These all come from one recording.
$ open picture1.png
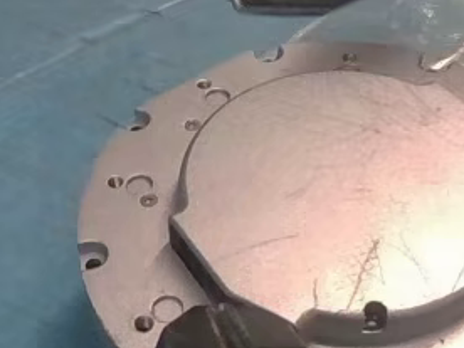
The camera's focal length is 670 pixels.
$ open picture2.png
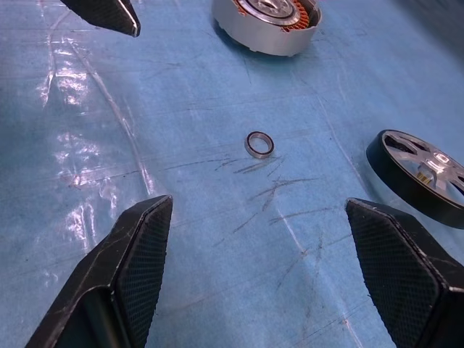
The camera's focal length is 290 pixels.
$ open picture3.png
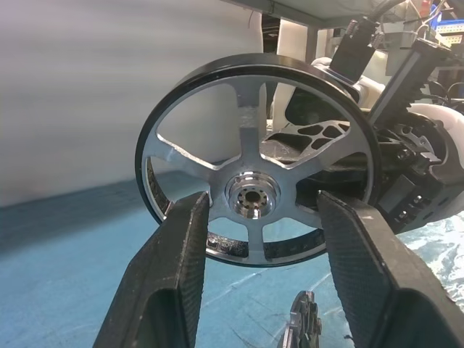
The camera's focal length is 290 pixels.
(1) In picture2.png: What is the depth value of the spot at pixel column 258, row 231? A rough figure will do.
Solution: around 16 cm
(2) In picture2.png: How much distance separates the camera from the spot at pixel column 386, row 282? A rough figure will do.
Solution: around 8 cm
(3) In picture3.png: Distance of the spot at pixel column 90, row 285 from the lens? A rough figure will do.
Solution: around 32 cm
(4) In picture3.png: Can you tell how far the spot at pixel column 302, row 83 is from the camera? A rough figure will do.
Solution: around 8 cm
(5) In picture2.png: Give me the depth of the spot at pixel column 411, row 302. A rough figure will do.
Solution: around 7 cm
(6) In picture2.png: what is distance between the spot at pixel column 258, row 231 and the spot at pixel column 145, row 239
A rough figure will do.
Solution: around 9 cm
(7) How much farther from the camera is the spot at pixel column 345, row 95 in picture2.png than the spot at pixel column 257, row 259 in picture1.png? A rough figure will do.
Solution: 14 cm
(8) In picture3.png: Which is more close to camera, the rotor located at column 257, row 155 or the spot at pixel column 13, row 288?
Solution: the rotor located at column 257, row 155
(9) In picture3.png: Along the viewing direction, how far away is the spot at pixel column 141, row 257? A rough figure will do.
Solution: around 7 cm
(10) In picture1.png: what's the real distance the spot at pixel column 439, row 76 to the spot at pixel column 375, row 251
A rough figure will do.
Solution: around 5 cm
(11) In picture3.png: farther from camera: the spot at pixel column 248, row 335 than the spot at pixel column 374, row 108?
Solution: yes
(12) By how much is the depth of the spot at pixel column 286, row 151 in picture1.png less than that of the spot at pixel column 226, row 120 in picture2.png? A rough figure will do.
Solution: 7 cm
